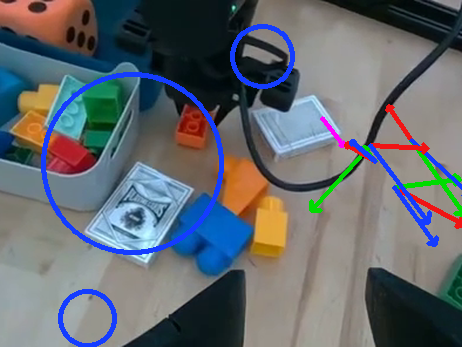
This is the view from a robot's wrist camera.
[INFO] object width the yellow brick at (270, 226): 1.3 inches
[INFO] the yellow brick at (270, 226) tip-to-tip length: 2.4 inches
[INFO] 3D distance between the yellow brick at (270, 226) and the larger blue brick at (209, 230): 2.3 inches
